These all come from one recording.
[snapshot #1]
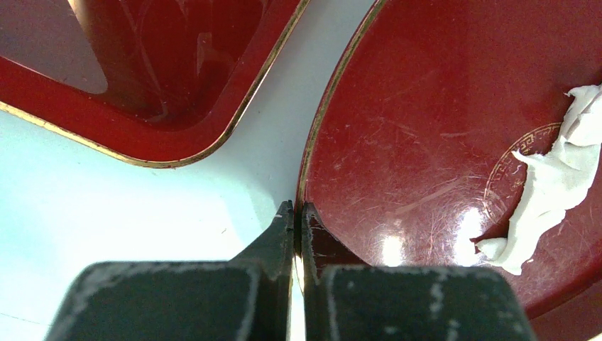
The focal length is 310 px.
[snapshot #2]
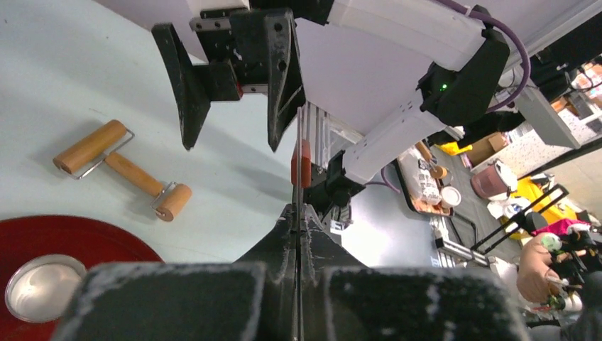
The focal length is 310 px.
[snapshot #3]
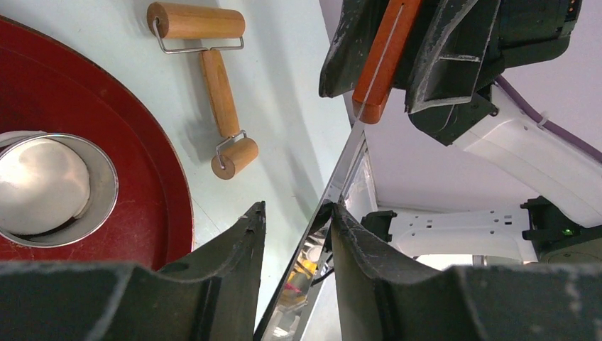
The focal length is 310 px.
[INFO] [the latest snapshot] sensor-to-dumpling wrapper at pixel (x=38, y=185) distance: 0.201 metres.
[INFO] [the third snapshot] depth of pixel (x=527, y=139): 0.293 metres.
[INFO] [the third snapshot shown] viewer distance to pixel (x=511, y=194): 0.738 metres.
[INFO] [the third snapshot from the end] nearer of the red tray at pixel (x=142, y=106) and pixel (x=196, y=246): The red tray at pixel (x=142, y=106).
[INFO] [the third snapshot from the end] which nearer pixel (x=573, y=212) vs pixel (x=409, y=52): Pixel (x=409, y=52).
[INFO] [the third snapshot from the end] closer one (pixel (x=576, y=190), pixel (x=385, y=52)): Pixel (x=385, y=52).
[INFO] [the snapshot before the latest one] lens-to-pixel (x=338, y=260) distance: 0.081 metres.
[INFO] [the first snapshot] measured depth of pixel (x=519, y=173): 0.172 metres.
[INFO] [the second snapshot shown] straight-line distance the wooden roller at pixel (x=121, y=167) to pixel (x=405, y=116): 0.436 metres.
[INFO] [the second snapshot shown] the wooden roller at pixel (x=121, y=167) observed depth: 0.453 metres.
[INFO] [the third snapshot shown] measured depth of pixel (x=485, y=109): 0.276 metres.
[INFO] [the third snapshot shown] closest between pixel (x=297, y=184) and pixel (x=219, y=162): Pixel (x=219, y=162).
